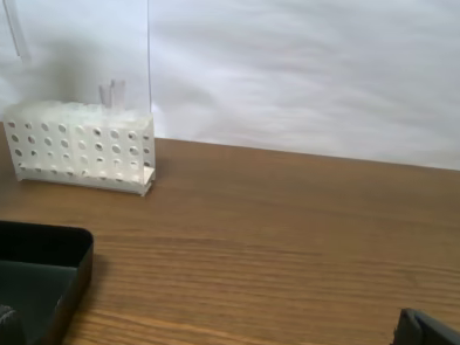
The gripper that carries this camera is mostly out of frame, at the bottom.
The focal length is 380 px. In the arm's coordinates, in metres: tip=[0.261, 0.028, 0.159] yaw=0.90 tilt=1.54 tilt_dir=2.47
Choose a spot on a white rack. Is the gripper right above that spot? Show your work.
White rack: at (83, 145)
Where the gripper would land: below the image
Gap right in the image ≈ -0.157 m
Gap up in the image ≈ 0.378 m
Image right, in the arm's axes = (cos(yaw), sin(yaw)) = (cos(0.90), sin(0.90)) = (0.622, 0.783)
Image up, in the arm's axes = (-sin(yaw), cos(yaw)) = (-0.783, 0.622)
Move = gap right × image right + gap up × image up = -0.157 × (0.622, 0.783) + 0.378 × (-0.783, 0.622) = (-0.394, 0.112) m
Target = tip + move = (0.261, 0.028) + (-0.394, 0.112) = (-0.133, 0.140) m
Length of the move = √((-0.394)² + 0.112²) = 0.410 m
Lined up (within 0.02 m)? 0.410 ≥ 0.02, so no
